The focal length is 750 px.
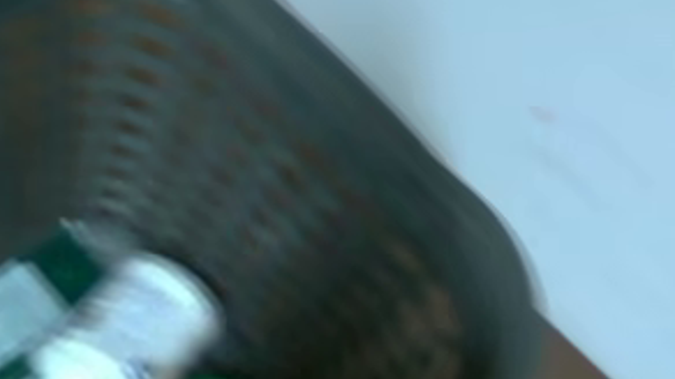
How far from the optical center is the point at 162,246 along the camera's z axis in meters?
0.523

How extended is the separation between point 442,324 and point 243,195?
0.144m

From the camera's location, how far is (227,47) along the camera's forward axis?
38.2 centimetres

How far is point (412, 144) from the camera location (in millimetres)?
361

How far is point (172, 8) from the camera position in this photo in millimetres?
385

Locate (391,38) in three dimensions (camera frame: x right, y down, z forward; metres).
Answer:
(0.046, -0.125, 0.628)

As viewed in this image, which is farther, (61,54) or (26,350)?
(26,350)

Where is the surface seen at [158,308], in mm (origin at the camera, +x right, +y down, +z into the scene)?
(-108, 72, 458)

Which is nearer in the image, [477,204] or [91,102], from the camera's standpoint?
[477,204]

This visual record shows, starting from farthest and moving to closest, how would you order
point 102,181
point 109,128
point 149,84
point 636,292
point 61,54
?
point 636,292
point 102,181
point 109,128
point 149,84
point 61,54

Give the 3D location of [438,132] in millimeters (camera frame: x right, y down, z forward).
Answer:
(88, -49, 654)

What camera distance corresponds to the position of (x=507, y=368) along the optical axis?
0.318 m

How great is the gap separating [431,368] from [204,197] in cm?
18.0

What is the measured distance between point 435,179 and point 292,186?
87 mm

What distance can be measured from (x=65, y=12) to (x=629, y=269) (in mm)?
460

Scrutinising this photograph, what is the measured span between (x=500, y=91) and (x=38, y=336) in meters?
0.377

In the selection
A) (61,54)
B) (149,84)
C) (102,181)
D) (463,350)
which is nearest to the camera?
(463,350)

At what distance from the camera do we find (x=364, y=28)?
25.34 inches

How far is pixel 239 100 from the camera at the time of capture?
397mm

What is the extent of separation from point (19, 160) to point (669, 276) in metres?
0.475

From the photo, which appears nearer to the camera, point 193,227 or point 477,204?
point 477,204

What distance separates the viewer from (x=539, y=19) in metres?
0.536

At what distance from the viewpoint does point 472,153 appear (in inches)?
25.24
